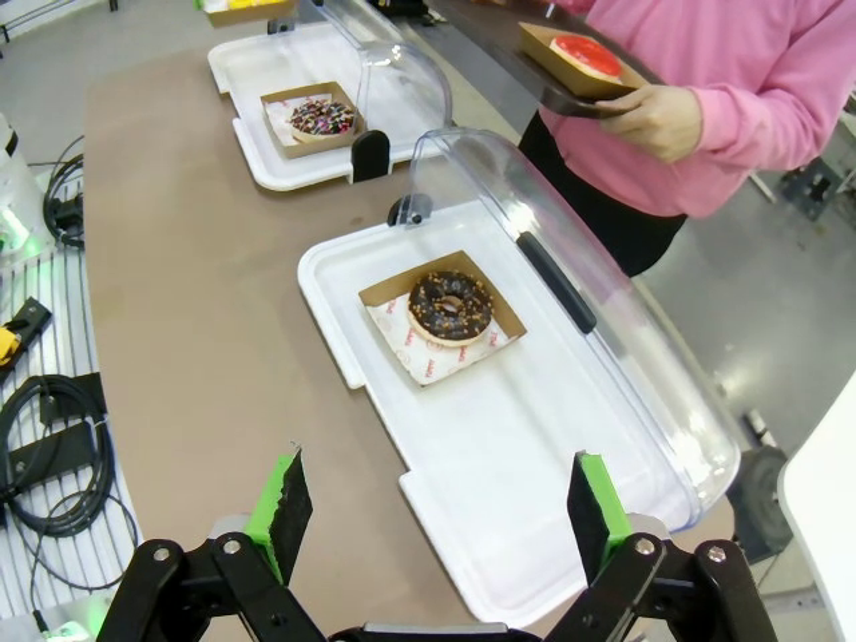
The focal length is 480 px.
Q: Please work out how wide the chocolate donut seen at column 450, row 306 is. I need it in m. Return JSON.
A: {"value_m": 0.091}
